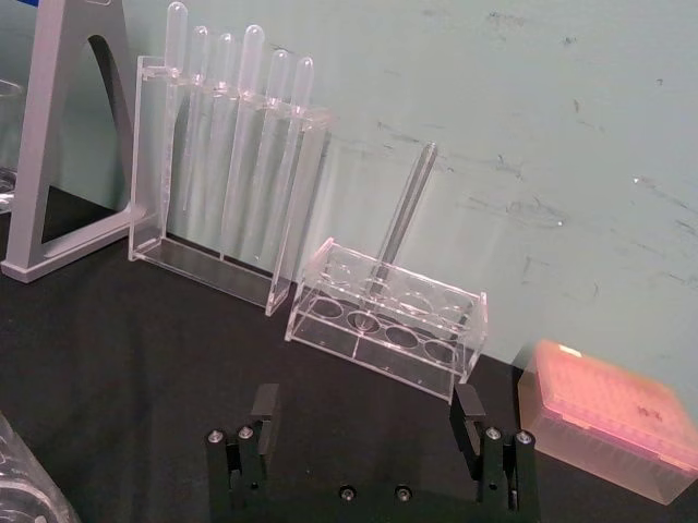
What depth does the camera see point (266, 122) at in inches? The depth is 15.5 in.
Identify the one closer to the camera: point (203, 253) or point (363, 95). Point (363, 95), by the look of it.
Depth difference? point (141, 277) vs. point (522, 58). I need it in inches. Just about 2.7 in.
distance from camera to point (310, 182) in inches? 15.1 in, roughly.
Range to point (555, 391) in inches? About 12.9 in.
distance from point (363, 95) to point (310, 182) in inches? The distance is about 3.5 in.
